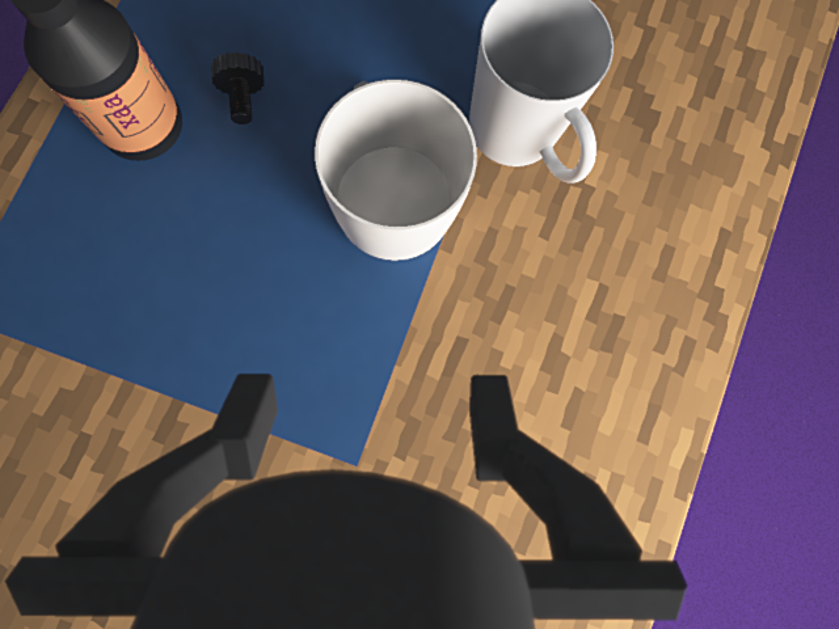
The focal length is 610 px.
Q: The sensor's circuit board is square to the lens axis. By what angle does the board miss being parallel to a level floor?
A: Around 12°.
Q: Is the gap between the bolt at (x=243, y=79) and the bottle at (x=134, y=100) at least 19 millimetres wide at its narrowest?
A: Yep.
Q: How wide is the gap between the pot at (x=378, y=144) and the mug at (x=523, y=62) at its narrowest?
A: Around 26 millimetres.
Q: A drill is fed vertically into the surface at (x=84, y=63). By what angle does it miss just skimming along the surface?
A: Around 33°.
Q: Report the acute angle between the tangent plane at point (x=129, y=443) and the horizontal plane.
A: Around 0°.
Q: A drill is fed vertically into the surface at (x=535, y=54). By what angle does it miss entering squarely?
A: Around 87°.
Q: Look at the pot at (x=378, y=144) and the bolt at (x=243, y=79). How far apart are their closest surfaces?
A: Around 75 millimetres.
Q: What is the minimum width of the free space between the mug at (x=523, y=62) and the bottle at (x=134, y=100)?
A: Around 217 millimetres.
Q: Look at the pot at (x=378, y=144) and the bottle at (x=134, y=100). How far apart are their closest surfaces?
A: Around 123 millimetres.
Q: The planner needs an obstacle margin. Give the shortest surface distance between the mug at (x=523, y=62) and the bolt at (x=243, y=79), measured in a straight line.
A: Around 158 millimetres.
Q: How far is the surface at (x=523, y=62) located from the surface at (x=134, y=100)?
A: Around 281 millimetres.
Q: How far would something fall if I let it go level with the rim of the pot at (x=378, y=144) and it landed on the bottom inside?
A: Around 79 millimetres.
